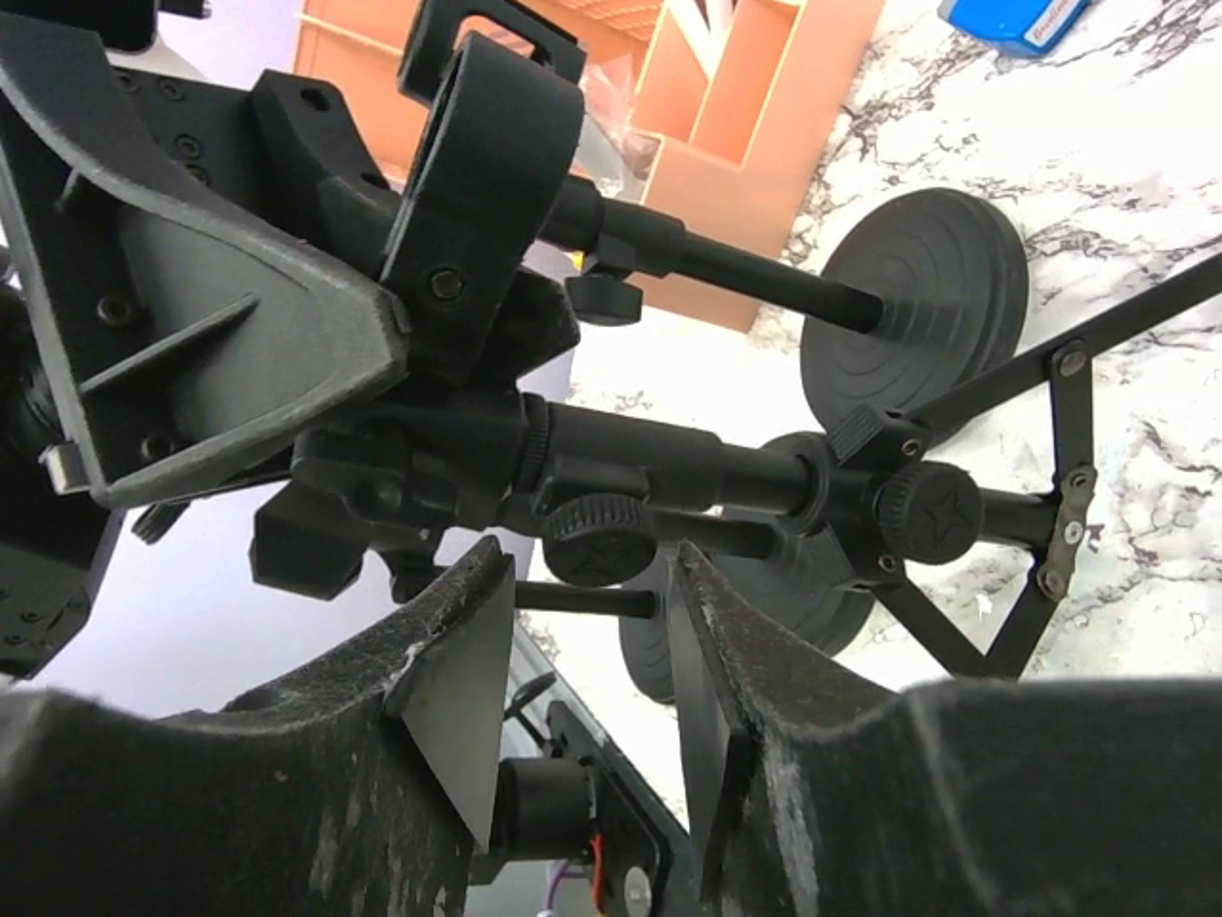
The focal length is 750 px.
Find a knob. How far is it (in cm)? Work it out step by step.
Location: (930, 507)
Endpoints: (877, 512), (982, 512)
Size in pixels = 982 - 877 = 105 px
True size ≈ 2.5 cm
Depth = focal length · true size / size in pixels = 750 · 2.5 / 105 = 17.9 cm
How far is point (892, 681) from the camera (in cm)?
29.6
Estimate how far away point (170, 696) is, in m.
0.66
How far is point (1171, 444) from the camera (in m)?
0.22
